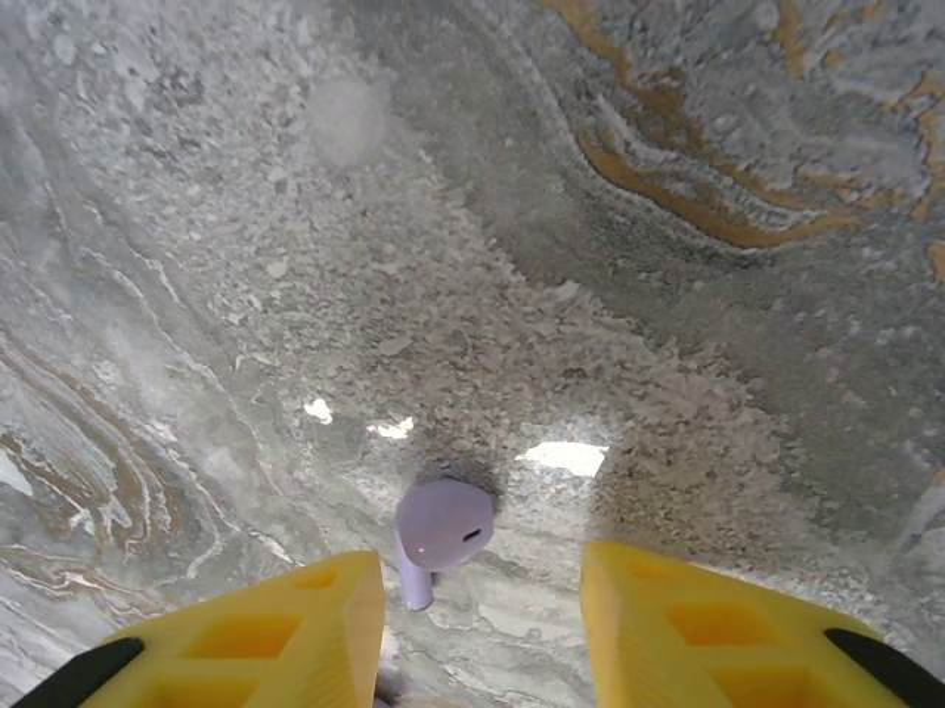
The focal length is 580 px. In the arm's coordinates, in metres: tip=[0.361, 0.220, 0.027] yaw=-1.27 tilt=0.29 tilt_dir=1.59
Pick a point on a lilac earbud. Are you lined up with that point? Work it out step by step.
Lilac earbud: pixel (445, 516)
Spot straight below the gripper: (491, 545)
Error right in the image ≈ -0.007 m
Error up in the image ≈ 0.006 m
Image right, in the arm's axes = (cos(yaw), sin(yaw)) = (cos(-1.27), sin(-1.27)) = (0.296, -0.955)
Image up, in the arm's axes = (-sin(yaw), cos(yaw)) = (0.955, 0.296)
Move = error right · image right + error up · image up = -0.007 · (0.296, -0.955) + 0.006 · (0.955, 0.296) = (0.004, 0.008) m
Target = tip + move = (0.361, 0.220) + (0.004, 0.008) = (0.365, 0.228) m
Length of the move = √(0.004² + 0.008²) = 0.009 m
Lined up (within 0.02 m)? 0.009 < 0.02, so yes
